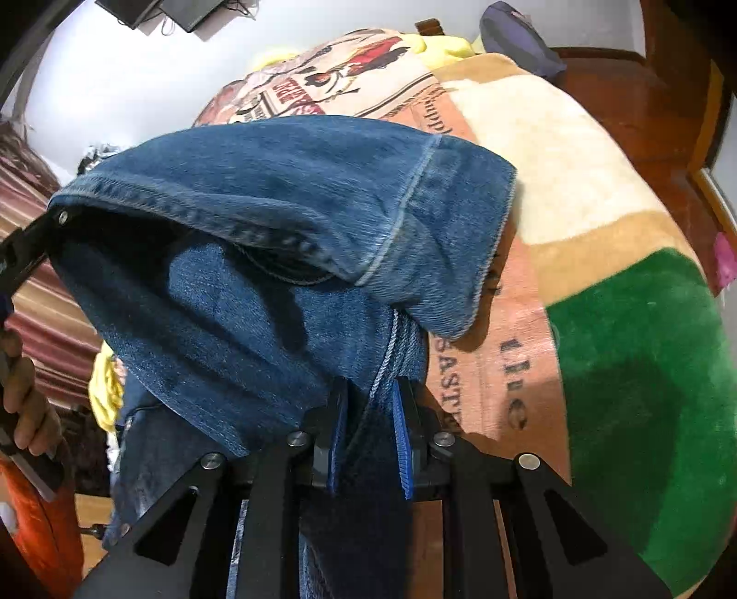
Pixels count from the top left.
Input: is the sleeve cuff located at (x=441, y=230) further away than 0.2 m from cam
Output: No.
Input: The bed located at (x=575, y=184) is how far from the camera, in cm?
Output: 11.6 cm.
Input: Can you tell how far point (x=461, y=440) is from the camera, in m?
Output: 0.075 m.
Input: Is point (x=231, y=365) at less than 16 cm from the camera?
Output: Yes.
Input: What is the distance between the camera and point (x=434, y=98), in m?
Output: 0.188 m.
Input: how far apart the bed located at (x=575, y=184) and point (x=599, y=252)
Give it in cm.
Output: 4.7 cm.
